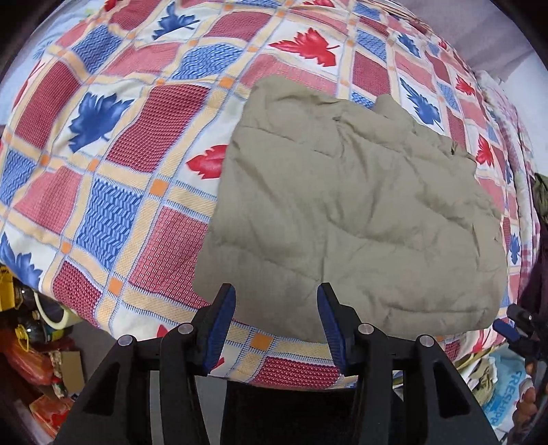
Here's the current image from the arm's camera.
(1) What's the distance to point (372, 300) from the camera position? (in inches) Round it. Tell me briefly.
Solution: Looks like 7 inches.
(2) Determine whether point (422, 253) is positioned at a distance of less than 4 inches from the camera. Return a boolean.
Solution: False
(3) If you stretched a string from point (227, 357) straight to point (99, 218), how long would it be? (in inches) Round it. Tell me briefly.
Solution: Straight line: 9 inches.
